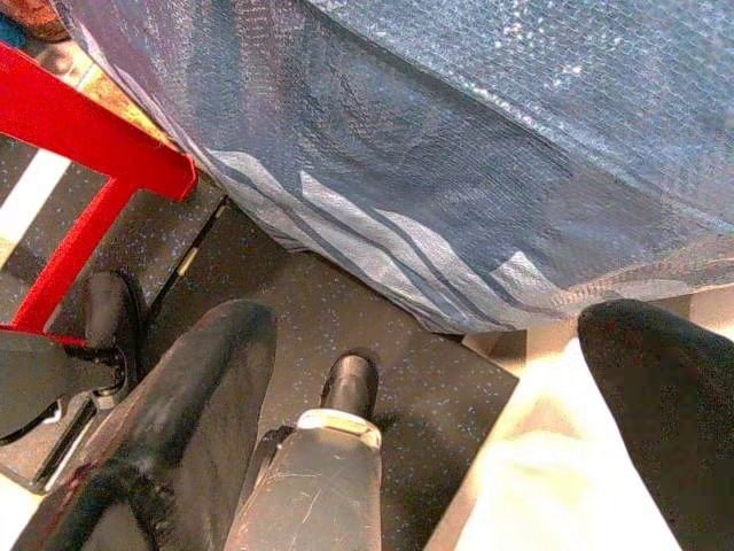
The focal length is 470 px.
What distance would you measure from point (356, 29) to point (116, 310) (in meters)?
0.572

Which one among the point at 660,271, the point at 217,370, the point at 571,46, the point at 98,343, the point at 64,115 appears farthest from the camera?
the point at 98,343

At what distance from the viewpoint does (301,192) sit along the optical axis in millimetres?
304

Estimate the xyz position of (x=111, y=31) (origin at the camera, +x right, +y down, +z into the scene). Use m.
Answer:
(-0.159, -0.149, 0.288)

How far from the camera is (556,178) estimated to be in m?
0.175

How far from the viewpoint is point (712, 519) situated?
2.69 inches

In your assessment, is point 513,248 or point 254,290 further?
point 254,290

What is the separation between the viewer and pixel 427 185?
225 millimetres

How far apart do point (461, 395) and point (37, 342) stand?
0.492 metres

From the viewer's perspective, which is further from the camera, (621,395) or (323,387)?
(323,387)

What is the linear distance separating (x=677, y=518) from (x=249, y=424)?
0.073 metres

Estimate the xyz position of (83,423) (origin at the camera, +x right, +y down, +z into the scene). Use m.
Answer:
(-0.394, 0.211, 0.641)

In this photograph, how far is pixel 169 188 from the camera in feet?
1.984

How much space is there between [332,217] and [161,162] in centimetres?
34.5

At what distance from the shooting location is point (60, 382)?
17.78 inches

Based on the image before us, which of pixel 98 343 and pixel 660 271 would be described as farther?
pixel 98 343

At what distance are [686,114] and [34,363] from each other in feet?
1.626

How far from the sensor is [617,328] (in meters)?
0.088

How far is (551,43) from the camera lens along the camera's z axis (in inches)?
5.35

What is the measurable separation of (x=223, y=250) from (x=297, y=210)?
1.104 feet

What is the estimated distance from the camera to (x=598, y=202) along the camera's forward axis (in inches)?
7.01

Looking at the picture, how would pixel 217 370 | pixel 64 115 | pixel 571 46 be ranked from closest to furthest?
pixel 217 370 < pixel 571 46 < pixel 64 115

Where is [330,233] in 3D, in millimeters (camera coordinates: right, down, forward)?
(-28, -28, 350)
